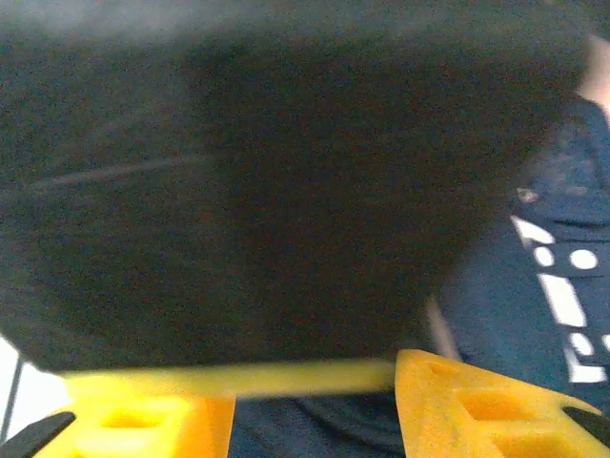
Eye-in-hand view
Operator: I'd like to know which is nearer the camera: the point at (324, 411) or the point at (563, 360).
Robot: The point at (324, 411) sits closer.
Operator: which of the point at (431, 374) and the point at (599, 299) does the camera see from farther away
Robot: The point at (599, 299) is deeper.
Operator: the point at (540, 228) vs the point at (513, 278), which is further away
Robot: The point at (540, 228) is further.
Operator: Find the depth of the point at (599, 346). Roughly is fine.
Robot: I'd say 225 mm.
